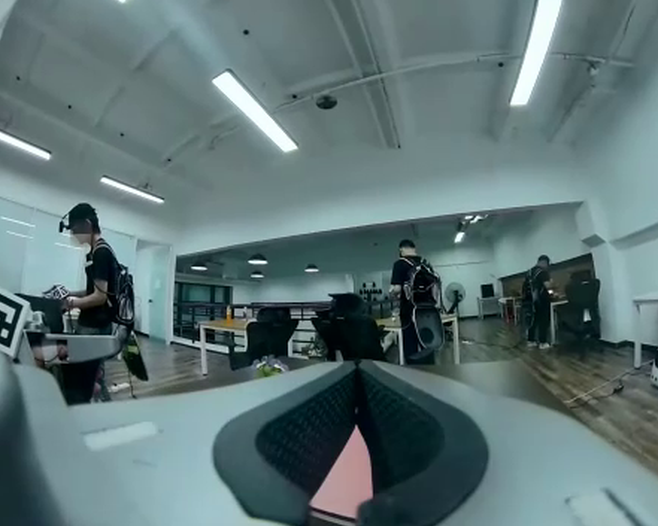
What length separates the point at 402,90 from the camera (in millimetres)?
2114

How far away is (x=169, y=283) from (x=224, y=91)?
4688 millimetres

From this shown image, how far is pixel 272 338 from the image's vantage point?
2043 mm

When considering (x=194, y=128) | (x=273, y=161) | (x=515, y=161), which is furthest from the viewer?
(x=273, y=161)

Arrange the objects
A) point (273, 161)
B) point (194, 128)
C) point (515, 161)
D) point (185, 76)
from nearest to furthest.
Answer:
point (185, 76), point (515, 161), point (194, 128), point (273, 161)

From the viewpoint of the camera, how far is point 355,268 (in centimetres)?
481.5

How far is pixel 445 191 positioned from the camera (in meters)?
2.729

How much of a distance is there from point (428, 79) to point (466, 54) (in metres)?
0.501

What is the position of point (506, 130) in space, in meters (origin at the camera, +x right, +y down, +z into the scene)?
(2.340, -1.787, 2.181)

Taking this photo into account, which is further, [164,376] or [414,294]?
[164,376]

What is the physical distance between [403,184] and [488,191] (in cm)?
119.1

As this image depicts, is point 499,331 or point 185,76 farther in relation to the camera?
point 499,331

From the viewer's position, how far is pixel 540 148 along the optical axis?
2144 mm

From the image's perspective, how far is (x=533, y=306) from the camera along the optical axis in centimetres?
257.3

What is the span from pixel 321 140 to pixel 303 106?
0.749 m

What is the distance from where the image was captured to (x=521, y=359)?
2284 mm

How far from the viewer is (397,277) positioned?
2.194 metres

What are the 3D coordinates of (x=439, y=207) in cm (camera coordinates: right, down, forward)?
(147.4, -74.1, 274.5)

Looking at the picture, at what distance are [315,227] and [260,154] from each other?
5.286 ft

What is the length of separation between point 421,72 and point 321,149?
1.973 metres

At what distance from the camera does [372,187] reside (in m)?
3.166

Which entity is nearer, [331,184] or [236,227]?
[331,184]

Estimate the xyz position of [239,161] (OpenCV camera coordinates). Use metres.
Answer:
(-1.635, -1.787, 3.743)
